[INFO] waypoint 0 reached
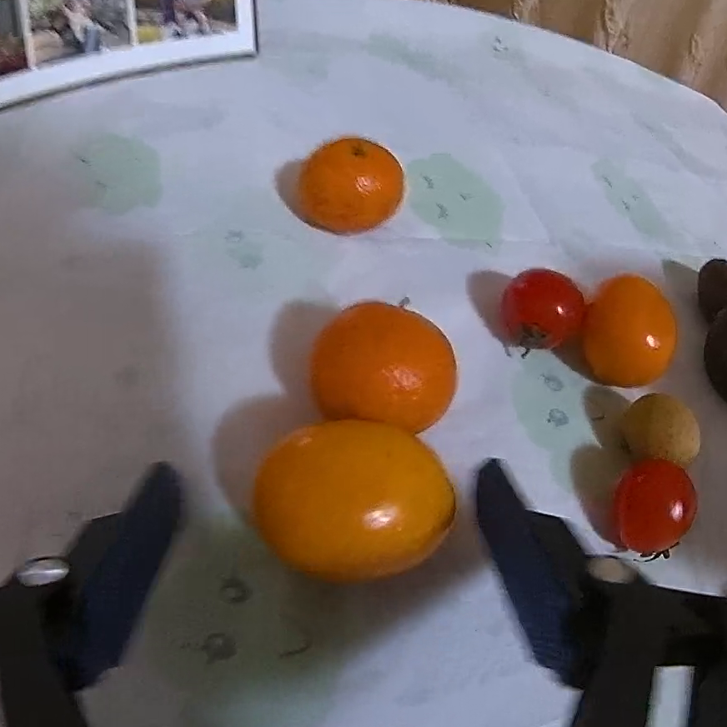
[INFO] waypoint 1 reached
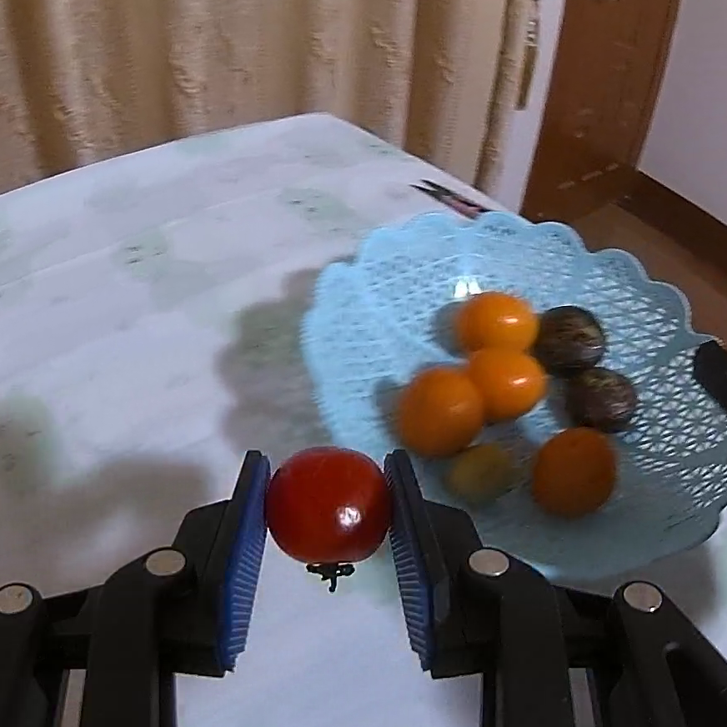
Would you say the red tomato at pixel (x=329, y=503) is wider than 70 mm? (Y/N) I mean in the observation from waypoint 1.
N

